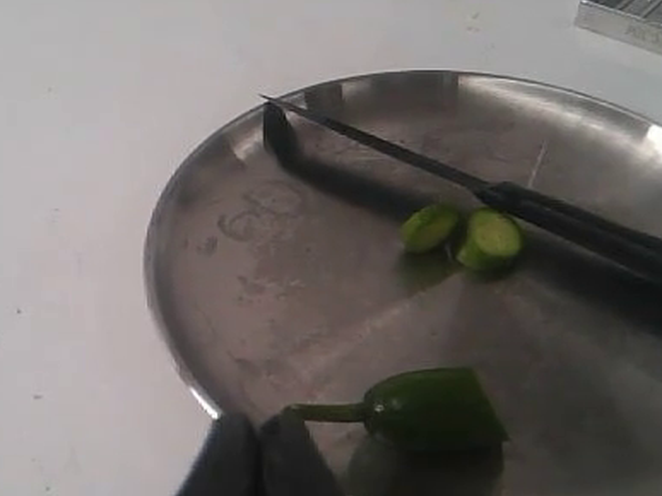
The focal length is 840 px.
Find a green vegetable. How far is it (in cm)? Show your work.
Position in the image: (426, 411)
Endpoints: (394, 377), (399, 447)
Apparent size = √((399 - 394)² + (447 - 377)²) = 70 px
Real size ≈ 2.2 cm
Depth = focal length · real size / apparent size = 840 · 2.2 / 70 = 26.4 cm
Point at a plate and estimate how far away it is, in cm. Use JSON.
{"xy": [647, 411], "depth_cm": 28.2}
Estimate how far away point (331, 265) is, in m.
0.336
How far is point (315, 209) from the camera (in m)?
0.363
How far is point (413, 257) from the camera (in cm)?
34.0
